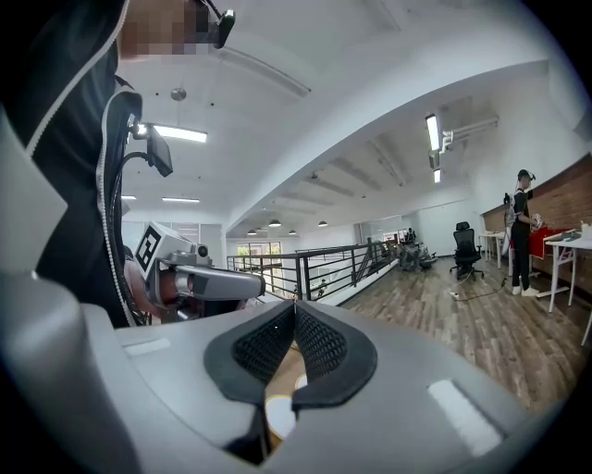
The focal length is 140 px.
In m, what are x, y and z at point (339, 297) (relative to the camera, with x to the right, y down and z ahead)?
(0.796, 1.275, 2.456)

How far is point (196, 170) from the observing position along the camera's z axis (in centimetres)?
359.8

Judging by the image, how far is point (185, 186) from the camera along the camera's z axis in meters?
4.248

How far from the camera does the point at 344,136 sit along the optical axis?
127.1cm

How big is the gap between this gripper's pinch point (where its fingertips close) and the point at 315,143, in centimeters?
193.8

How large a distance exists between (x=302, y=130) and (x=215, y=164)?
2984 millimetres

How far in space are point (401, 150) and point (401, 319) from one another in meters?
4.120

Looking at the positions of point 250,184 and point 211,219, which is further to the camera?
point 211,219

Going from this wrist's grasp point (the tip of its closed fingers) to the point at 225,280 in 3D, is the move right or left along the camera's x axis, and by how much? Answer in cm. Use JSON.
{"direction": "left", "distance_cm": 6.7}

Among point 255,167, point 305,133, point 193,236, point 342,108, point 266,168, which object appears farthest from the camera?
point 193,236

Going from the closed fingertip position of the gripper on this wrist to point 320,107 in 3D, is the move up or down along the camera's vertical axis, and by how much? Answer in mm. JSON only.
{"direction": "up", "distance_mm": 1776}

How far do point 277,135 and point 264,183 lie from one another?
3.360 feet

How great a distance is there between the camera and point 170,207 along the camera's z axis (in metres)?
4.191

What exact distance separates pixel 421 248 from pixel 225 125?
235.26 inches

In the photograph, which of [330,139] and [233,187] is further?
[233,187]

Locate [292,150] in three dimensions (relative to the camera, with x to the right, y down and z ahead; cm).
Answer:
(-7.3, -128.2, 203.9)

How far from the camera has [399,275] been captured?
333.7cm

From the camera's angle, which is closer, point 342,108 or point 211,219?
point 342,108

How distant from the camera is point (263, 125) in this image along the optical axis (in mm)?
2453

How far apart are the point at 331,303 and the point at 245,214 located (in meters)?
3.078

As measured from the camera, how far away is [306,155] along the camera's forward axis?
1759 millimetres

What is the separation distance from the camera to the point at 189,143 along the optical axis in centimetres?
246.6

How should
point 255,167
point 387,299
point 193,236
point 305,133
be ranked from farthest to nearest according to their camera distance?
1. point 193,236
2. point 255,167
3. point 387,299
4. point 305,133

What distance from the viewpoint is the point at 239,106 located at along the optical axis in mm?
1900

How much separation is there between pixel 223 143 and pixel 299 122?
2.001 meters

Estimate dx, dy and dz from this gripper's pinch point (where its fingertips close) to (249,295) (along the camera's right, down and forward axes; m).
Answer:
(-0.043, 0.014, 0.026)

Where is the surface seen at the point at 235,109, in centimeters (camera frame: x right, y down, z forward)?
(-114.5, -224.4, 196.4)
